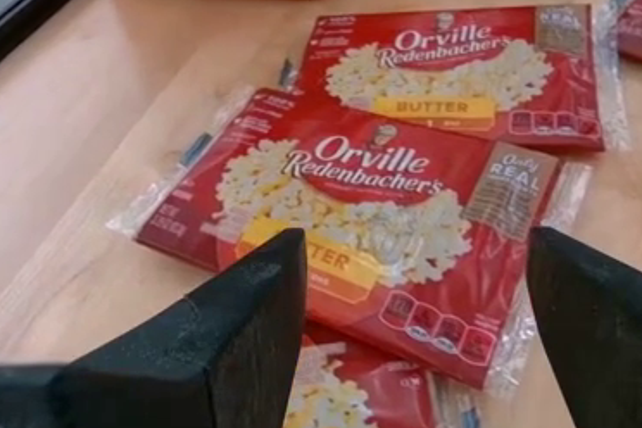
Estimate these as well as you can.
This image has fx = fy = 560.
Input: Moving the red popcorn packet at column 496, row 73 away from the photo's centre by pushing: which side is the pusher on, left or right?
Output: left
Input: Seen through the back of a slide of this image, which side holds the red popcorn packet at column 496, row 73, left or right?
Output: left
